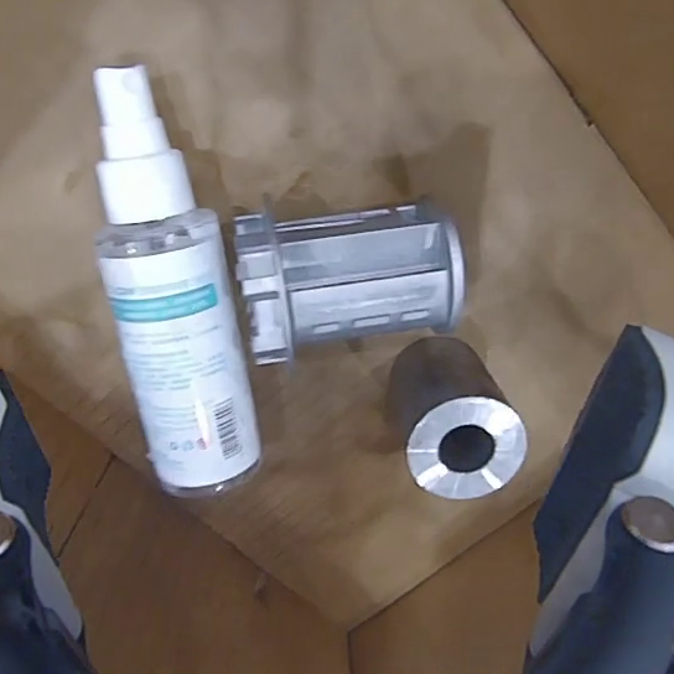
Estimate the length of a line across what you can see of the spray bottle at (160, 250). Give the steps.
True size ≈ 13.8 cm
Endpoints: (122, 68), (211, 494)
Size in the image = √((211 − 122)² + (494 − 68)²) = 435 px
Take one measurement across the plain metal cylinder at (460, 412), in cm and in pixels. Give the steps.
True size ≈ 3.4 cm
Endpoints: (404, 441), (502, 392)
Size in the image = √((502 − 404)² + (441 − 392)²) = 110 px
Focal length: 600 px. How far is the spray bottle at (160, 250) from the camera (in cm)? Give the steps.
Depth = focal length × true size / size in the image = 600 × 13.8 / 435 = 19.0 cm
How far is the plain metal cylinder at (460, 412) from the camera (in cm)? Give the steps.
Depth = focal length × true size / size in the image = 600 × 3.4 / 110 = 18.5 cm
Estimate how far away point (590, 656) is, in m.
0.063
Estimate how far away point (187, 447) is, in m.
0.199
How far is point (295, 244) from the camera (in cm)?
17.9
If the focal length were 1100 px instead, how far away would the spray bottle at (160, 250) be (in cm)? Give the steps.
Depth = focal length × true size / size in the image = 1100 × 13.8 / 435 = 34.9 cm
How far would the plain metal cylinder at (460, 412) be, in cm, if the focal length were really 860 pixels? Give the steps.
Depth = focal length × true size / size in the image = 860 × 3.4 / 110 = 26.6 cm
